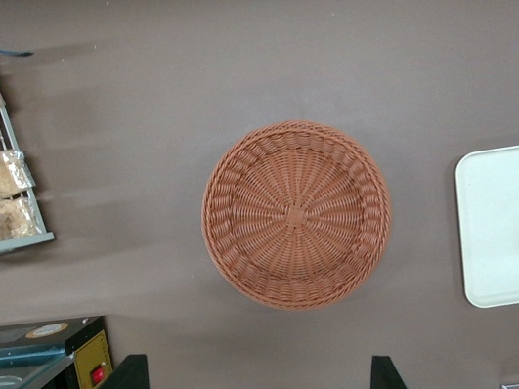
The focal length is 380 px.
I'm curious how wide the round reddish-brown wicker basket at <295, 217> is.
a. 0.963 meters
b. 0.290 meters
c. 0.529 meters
b.
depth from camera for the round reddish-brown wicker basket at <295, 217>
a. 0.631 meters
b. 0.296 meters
a.
